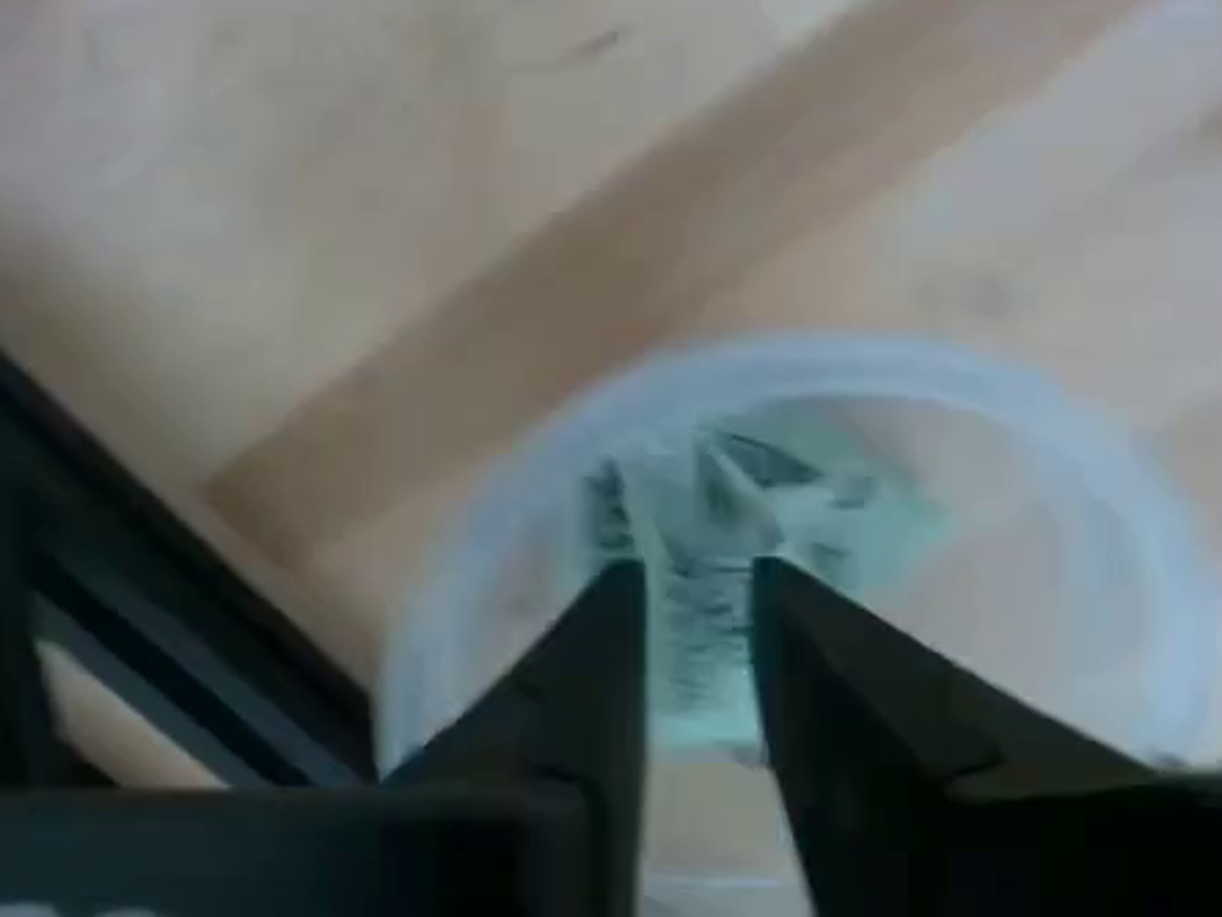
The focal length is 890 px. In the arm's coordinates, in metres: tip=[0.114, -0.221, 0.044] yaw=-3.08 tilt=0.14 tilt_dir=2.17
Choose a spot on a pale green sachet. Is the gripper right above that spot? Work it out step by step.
Pale green sachet: pixel (703, 667)
Going straight down, the gripper lands at: (656, 452)
Error right in the picture: about 0.005 m
Error up in the picture: about -0.028 m
Picture right, in the arm's axes = (cos(yaw), sin(yaw)) = (cos(-3.08), sin(-3.08)) = (-0.998, -0.062)
Picture up, in the arm's axes = (-sin(yaw), cos(yaw)) = (0.062, -0.998)
Move = error right * picture right + error up * picture up = 0.005 * (-0.998, -0.062) + (-0.028) * (0.062, -0.998) = (-0.007, 0.028) m
Goal = tip + move = (0.114, -0.221) + (-0.007, 0.028) = (0.107, -0.193) m
Length of the move = sqrt((-0.007)^2 + 0.028^2) = 0.029 m
Lined up (within 0.02 m)? 0.029 >= 0.02, so no
